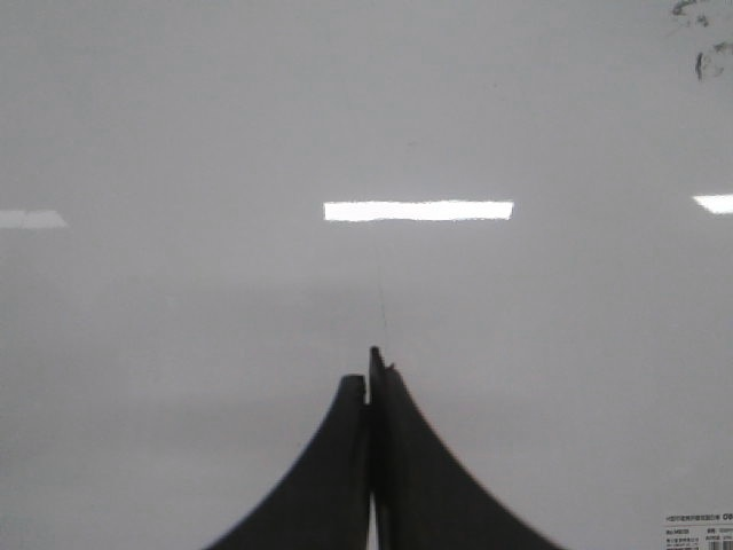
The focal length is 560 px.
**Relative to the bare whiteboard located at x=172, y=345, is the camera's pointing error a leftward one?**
no

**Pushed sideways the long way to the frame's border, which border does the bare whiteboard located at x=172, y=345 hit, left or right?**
right

